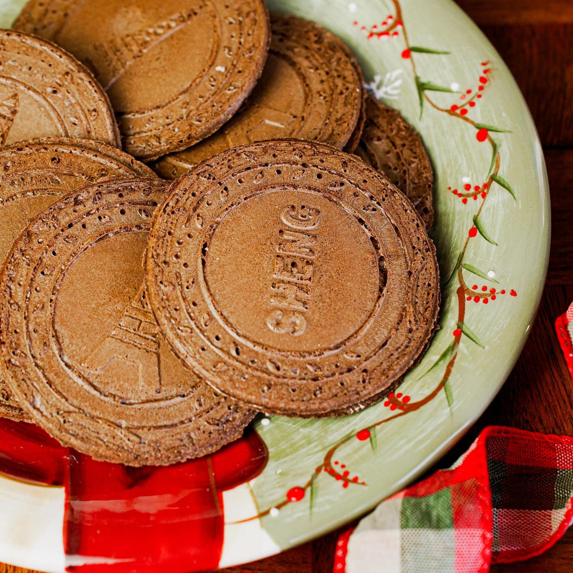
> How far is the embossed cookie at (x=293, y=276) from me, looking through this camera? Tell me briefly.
The embossed cookie at (x=293, y=276) is at a depth of 233mm.
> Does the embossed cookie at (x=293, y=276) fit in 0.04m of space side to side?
nope
